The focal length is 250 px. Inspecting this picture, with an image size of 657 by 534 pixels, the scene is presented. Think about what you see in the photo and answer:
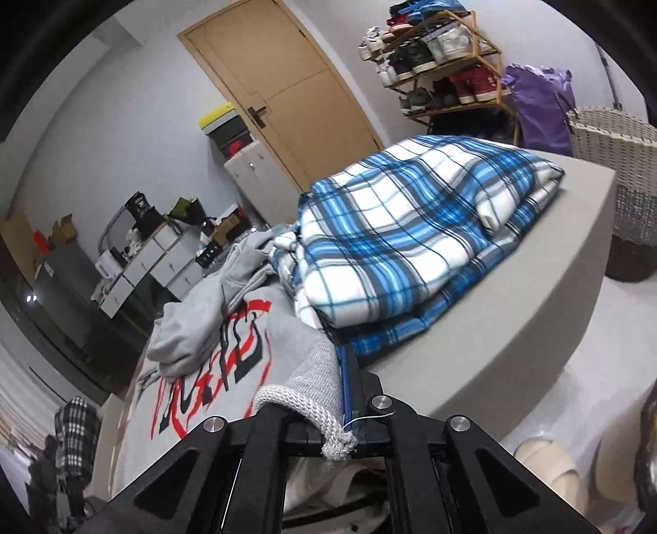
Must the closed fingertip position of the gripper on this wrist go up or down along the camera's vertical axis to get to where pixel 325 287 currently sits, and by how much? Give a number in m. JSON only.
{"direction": "up", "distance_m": 0.033}

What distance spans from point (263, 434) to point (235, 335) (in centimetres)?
33.6

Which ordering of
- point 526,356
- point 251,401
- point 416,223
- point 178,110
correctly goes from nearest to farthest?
point 526,356
point 416,223
point 251,401
point 178,110

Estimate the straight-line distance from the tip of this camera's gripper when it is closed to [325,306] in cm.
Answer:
3.3

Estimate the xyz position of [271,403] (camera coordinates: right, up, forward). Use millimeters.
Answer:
(-22, -42, 78)

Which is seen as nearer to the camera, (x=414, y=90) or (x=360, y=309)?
(x=360, y=309)

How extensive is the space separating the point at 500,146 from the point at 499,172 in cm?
5.1

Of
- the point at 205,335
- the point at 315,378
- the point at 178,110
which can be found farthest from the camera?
the point at 178,110

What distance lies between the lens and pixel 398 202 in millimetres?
214

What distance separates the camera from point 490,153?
179 millimetres

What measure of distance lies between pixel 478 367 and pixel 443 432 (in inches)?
3.42

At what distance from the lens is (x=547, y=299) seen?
4.97 inches

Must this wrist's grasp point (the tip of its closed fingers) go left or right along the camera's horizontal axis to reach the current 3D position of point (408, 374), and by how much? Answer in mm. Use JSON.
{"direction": "right", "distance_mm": 48}

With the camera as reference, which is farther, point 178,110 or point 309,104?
point 309,104

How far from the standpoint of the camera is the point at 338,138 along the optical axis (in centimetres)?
189.1

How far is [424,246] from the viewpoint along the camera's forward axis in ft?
0.595

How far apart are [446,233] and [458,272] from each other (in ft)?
0.106

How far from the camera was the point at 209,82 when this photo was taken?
4.154ft

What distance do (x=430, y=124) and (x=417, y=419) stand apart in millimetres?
1462

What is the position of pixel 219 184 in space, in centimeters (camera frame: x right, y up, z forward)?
(-89.7, 75.2, 170.1)

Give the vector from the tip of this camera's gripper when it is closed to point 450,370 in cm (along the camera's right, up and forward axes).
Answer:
(7.2, -2.0, 1.3)

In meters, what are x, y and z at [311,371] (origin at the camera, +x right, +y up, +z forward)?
(-0.009, -0.035, 0.093)

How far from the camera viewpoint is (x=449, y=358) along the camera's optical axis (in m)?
0.148

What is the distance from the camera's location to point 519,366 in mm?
137

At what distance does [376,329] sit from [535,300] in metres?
0.116

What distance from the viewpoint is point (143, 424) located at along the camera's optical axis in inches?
13.01

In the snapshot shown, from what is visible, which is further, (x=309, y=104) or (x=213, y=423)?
(x=309, y=104)
